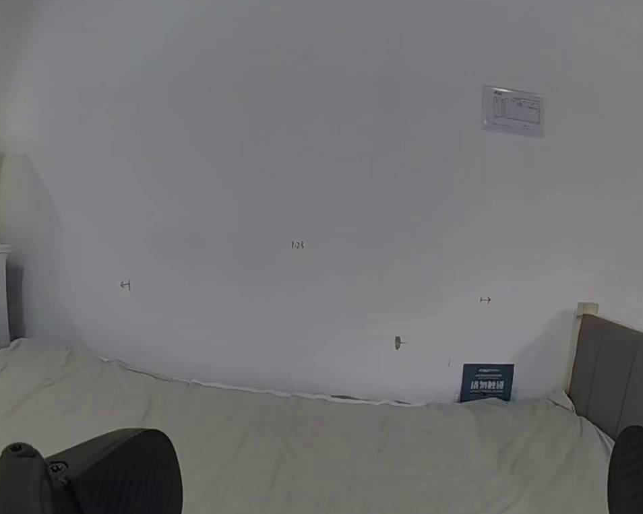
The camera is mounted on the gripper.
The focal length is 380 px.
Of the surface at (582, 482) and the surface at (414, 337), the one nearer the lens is the surface at (582, 482).
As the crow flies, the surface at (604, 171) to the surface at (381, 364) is 103 cm.
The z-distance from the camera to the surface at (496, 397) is 112 cm.
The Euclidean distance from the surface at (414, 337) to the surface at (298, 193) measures 58 cm.
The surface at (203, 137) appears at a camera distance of 124 cm.
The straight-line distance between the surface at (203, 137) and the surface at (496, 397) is 132 cm.
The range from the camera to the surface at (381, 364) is 119 cm.
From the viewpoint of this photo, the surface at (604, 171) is 105 cm away.
